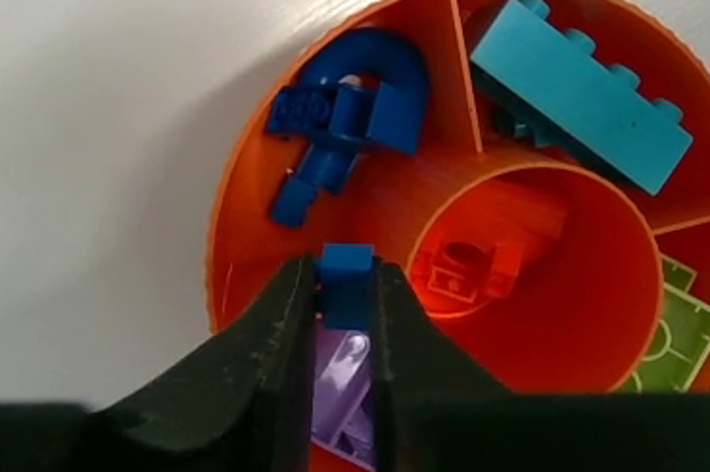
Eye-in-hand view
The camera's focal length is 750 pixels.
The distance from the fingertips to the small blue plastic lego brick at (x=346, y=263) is 0.3 in.
